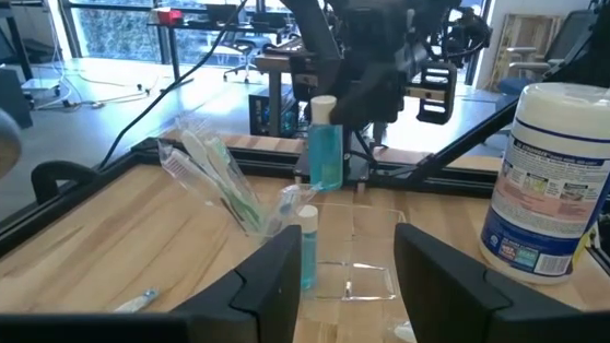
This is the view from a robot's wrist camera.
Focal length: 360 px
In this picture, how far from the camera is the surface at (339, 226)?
Seen from the camera, the surface at (339, 226) lies at a depth of 0.50 metres.

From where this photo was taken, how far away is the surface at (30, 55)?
In camera coordinates, the surface at (30, 55) has a depth of 4.21 metres.

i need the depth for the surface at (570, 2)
In this image, the depth of the surface at (570, 2) is roughly 3.72 metres.

